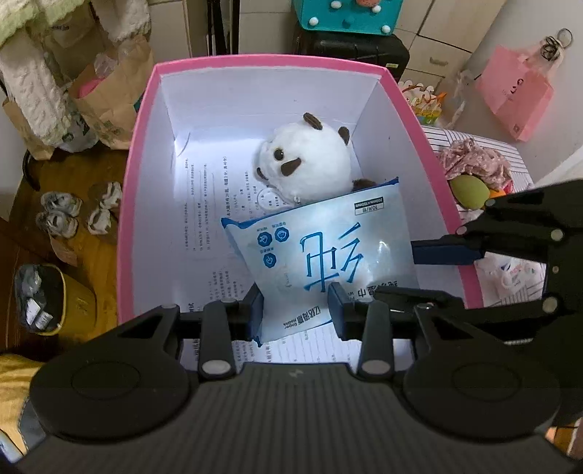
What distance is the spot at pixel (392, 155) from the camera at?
219 mm
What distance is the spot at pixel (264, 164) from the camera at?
221 mm
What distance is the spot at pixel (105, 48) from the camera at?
600 mm
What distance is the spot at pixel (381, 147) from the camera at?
234 mm
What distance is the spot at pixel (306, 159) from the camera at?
206 mm
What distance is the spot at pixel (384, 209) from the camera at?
161 mm
